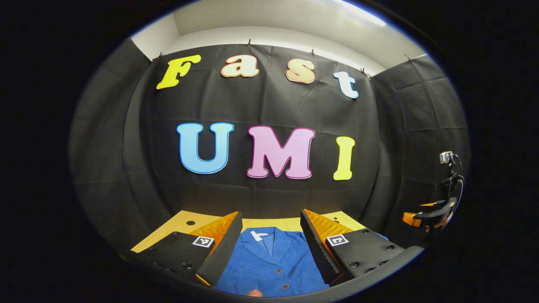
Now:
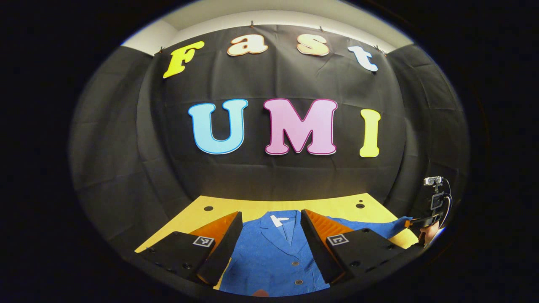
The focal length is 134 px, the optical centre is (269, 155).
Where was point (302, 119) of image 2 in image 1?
[282, 146]
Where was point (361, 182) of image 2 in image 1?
[335, 202]
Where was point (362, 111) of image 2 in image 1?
[337, 138]
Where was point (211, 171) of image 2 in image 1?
[194, 188]
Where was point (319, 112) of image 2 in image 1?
[298, 140]
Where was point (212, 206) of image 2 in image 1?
[194, 221]
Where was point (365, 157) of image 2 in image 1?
[339, 180]
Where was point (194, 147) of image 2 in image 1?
[179, 165]
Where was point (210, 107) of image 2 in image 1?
[198, 128]
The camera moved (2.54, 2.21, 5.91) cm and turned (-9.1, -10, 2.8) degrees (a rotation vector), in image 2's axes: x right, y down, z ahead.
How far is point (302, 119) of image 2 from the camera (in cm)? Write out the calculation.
Same point in image 1: (282, 146)
Lens distortion: too large to triangulate
Depth by eye ≈ 60.3 cm
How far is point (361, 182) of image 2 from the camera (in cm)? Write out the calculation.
Same point in image 1: (335, 202)
Lens distortion: too large to triangulate
Depth by eye ≈ 66.9 cm
